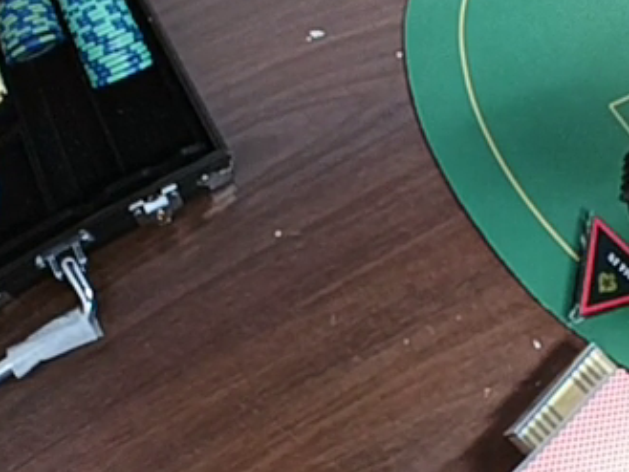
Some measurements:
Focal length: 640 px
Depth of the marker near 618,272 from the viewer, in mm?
330mm
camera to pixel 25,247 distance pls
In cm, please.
31.5cm
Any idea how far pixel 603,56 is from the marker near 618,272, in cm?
16.6cm
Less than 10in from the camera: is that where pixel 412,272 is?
no
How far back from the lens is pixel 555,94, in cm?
38.9cm
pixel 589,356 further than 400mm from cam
no
